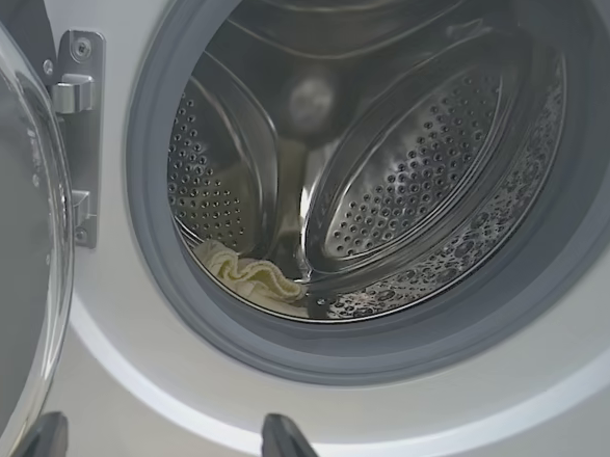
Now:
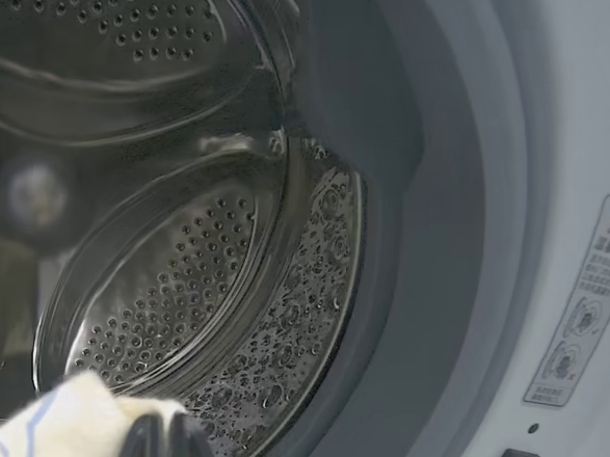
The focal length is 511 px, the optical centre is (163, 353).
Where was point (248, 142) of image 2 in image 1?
[493, 24]
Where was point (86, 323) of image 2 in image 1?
[344, 201]
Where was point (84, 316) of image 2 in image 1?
[342, 195]
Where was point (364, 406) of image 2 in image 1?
[563, 203]
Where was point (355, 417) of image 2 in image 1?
[558, 212]
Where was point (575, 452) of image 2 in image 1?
out of view
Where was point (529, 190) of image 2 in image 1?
out of view
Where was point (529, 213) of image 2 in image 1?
out of view
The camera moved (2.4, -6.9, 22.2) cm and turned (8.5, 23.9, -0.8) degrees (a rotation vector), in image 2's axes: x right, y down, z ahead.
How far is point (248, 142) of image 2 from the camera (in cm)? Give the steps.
In image 1: (493, 24)
Lens distortion: too large to triangulate
Depth by eye ≈ 47.0 cm
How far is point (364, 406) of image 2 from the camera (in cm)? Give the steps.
In image 1: (563, 203)
Lens distortion: too large to triangulate
Depth by eye ≈ 23.6 cm
